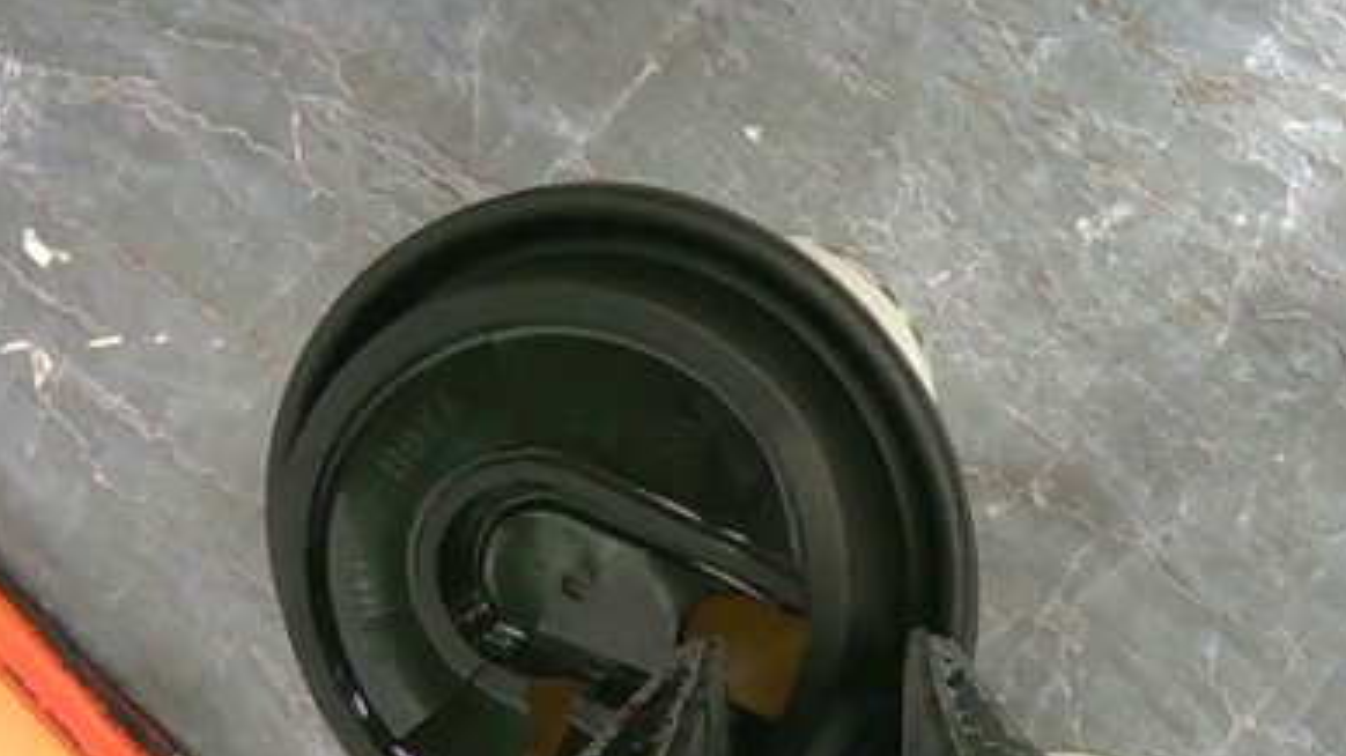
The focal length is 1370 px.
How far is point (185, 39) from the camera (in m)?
0.268
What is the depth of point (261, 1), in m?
0.264
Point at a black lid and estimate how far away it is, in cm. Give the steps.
Position in the image: (591, 431)
Edges: (273, 453), (974, 607)
Span in pixels = sqrt((974 - 273)^2 + (607 - 453)^2) = 718 px
Actual span ≈ 8.3 cm
Distance from the camera = focal length * actual span / span in pixels = 1370 * 8.3 / 718 = 15.8 cm
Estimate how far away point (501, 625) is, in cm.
15.5
